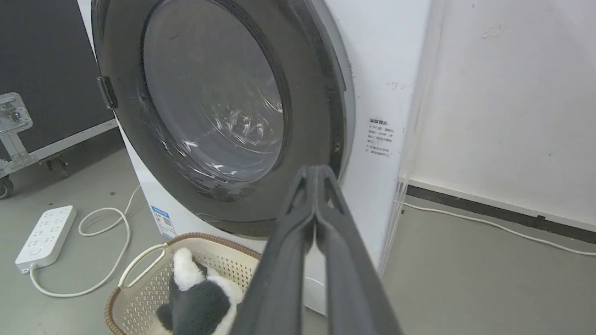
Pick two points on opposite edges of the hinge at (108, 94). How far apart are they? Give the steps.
Physical span ≈ 6.2 cm
Edges: (102, 76), (113, 109)
Span in pixels = √((113 - 102)² + (109 - 76)²) = 35 px
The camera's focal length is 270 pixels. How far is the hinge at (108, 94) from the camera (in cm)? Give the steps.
Depth = focal length × physical span / span in pixels = 270 × 6.2 / 35 = 47.8 cm
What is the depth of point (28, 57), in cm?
84.9
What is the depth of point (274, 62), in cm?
30.7
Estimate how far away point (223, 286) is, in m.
0.535
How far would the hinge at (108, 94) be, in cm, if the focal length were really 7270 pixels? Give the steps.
Depth = focal length × physical span / span in pixels = 7270 × 6.2 / 35 = 1287.8 cm
